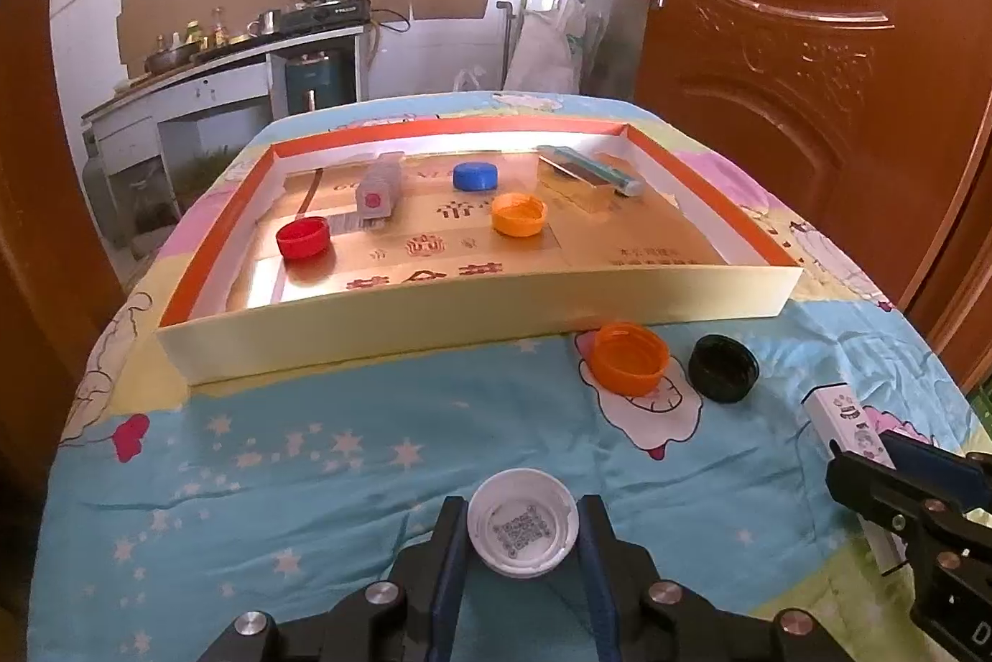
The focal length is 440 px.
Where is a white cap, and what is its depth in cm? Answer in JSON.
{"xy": [523, 534], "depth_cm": 11.7}
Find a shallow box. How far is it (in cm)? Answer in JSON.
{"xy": [473, 328], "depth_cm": 17.1}
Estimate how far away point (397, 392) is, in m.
0.158
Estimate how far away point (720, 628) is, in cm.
6.4
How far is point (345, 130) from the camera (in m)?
0.275
